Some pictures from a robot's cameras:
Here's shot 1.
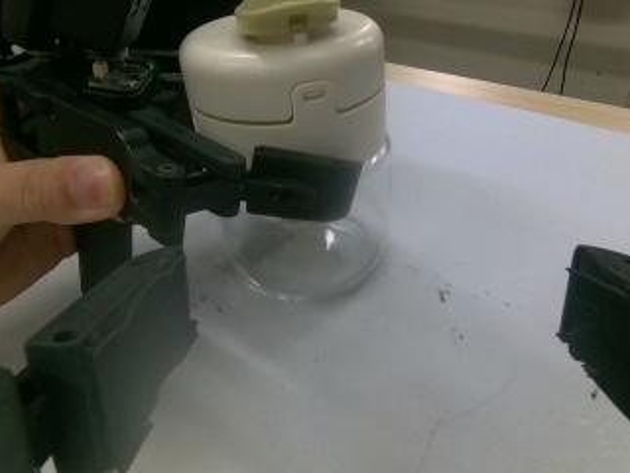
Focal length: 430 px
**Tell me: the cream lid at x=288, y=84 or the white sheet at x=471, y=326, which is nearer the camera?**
The cream lid

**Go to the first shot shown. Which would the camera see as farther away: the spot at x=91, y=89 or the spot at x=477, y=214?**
The spot at x=477, y=214

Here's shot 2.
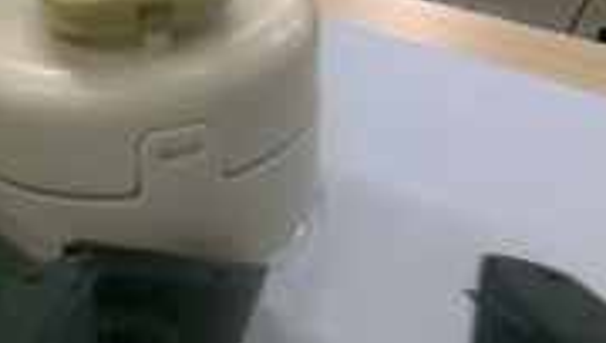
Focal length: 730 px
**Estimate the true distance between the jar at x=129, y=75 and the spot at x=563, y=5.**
148.5cm

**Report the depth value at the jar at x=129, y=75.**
12.1cm

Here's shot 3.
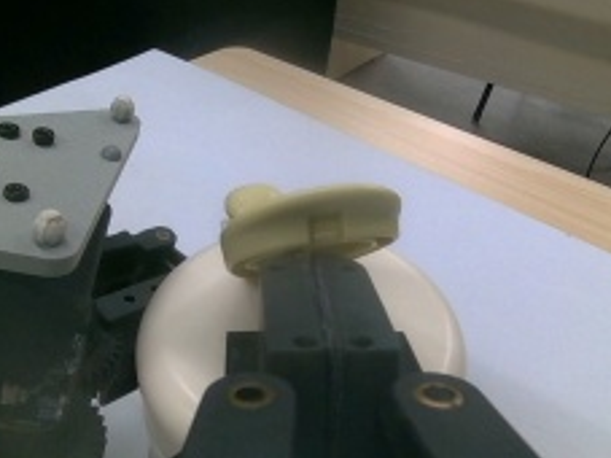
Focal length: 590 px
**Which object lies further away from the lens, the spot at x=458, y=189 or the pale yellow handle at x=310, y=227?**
The spot at x=458, y=189

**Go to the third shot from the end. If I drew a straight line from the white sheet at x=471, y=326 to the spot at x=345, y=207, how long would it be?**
8.4cm

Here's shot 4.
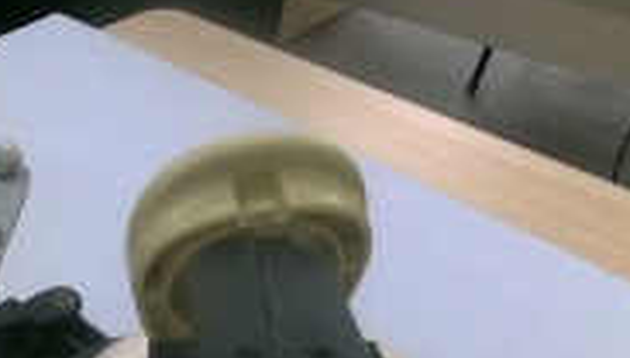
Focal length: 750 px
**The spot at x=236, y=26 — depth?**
139.6cm

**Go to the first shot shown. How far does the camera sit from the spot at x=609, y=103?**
126.8cm

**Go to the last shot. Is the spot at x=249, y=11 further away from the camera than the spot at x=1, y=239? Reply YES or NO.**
YES

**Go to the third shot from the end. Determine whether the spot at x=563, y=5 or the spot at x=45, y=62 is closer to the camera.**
The spot at x=45, y=62

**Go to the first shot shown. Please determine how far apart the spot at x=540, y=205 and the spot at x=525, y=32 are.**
130.3cm

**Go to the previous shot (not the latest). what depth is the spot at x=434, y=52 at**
156.1cm

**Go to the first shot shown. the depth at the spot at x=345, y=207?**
15.5cm

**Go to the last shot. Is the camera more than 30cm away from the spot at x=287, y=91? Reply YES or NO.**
YES

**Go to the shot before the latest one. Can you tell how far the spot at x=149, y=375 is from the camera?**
12.5cm

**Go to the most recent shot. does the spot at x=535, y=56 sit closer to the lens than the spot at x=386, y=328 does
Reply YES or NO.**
NO

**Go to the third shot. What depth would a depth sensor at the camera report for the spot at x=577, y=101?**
142.7cm

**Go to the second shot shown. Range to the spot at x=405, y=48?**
39.4cm

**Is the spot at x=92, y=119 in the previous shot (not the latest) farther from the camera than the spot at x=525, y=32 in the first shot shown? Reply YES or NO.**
NO

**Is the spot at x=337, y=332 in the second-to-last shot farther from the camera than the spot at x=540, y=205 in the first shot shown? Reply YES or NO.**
NO

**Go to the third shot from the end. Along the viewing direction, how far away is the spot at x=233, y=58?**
12.8cm

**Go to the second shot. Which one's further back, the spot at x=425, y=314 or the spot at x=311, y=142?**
The spot at x=425, y=314

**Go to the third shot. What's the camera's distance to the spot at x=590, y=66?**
137.4cm

